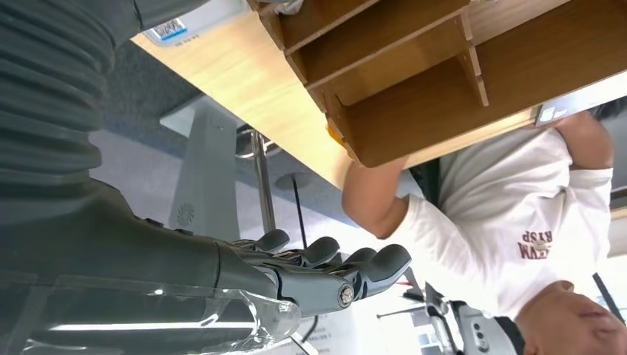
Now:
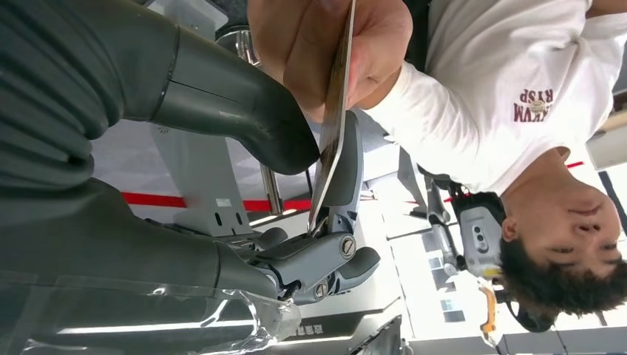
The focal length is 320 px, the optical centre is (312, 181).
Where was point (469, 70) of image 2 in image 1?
[477, 212]
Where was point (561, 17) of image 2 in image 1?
[549, 176]
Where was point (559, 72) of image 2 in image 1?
[553, 216]
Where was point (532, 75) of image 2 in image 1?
[530, 219]
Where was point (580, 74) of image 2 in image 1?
[571, 216]
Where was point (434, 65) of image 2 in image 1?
[445, 202]
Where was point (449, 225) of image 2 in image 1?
[447, 318]
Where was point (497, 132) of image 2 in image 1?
[504, 267]
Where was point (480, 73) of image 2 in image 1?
[486, 216]
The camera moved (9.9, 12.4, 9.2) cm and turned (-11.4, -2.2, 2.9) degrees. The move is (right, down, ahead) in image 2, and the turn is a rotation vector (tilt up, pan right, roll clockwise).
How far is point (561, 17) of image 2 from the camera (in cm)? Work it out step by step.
Match in image 1: (549, 176)
Lens distortion: small
Corrected for the turn = (549, 176) rotated by (11.4, 2.2, -2.9) degrees = (573, 97)
Shift in y = 97 - 17 = 80 px
Pixels from centre = 97 - 181 = -84 px
Depth = (focal length · move down - pixels from centre · move ahead) / shift = (320 · 12.4 - (-84) · 9.2) / 80 = (3968 - (-772.8)) / 80 = 4740.8 / 80 = 59.3 cm
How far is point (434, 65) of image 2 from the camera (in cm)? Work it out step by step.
Match in image 1: (445, 202)
Lens distortion: small
Corrected for the turn = (445, 202) rotated by (11.4, 2.2, -2.9) degrees = (460, 131)
Shift in y = 131 - 65 = 66 px
Pixels from centre = 131 - 181 = -50 px
Depth = (focal length · move down - pixels from centre · move ahead) / shift = (320 · 12.4 - (-50) · 9.2) / 66 = (3968 - (-460)) / 66 = 4428 / 66 = 67.1 cm
